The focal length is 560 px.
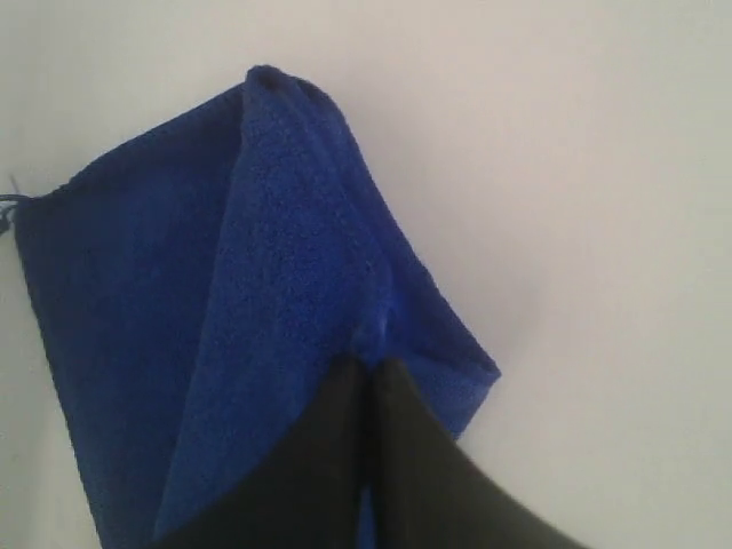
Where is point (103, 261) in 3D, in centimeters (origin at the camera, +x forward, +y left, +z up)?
(24.1, 11.1, -0.5)

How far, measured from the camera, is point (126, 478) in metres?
0.22

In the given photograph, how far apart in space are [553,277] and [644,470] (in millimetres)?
72

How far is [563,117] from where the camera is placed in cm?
21.3

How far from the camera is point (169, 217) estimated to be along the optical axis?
9.19 inches

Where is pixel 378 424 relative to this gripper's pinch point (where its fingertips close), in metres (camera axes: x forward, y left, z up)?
(-0.029, -0.003, 0.004)

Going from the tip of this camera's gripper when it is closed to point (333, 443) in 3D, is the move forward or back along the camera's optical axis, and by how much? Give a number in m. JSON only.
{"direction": "back", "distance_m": 0.038}

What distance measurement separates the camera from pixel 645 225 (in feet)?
0.66

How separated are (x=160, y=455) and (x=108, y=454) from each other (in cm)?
2.7

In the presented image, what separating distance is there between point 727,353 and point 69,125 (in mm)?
288

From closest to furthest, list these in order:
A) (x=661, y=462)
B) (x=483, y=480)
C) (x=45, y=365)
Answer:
(x=483, y=480) → (x=661, y=462) → (x=45, y=365)

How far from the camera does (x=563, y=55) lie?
0.706 ft

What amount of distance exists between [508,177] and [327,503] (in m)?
0.17

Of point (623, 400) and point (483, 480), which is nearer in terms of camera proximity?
point (483, 480)

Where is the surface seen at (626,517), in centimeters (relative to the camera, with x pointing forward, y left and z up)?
(19.5, -9.0, -9.2)

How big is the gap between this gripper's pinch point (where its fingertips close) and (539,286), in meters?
0.11

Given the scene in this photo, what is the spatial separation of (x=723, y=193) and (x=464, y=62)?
4.10 inches

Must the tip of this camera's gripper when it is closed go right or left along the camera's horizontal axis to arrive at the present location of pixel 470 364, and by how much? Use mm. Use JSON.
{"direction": "right", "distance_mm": 37}

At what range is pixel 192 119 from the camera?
233 mm

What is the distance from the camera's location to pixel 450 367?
0.19 meters

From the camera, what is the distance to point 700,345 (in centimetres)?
19.4

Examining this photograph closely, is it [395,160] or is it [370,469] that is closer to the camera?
[370,469]

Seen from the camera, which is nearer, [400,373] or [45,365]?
[400,373]

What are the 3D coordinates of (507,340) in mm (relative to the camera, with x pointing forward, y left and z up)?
(210, -53, -34)

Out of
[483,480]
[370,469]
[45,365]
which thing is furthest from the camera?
[45,365]

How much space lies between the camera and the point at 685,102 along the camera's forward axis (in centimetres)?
20.3

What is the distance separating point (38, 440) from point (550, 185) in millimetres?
246
